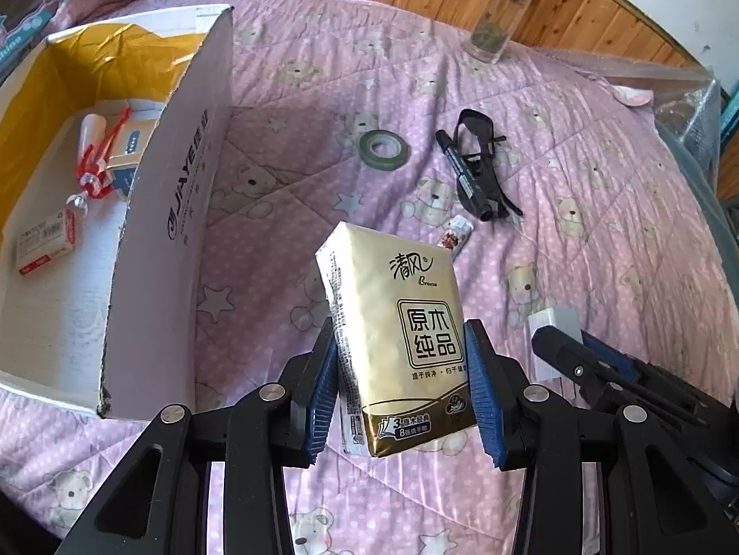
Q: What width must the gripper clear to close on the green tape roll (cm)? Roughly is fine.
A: about 5cm
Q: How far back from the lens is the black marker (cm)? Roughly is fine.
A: about 31cm
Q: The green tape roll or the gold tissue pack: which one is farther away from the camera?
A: the green tape roll
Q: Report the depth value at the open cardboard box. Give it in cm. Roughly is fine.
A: about 17cm
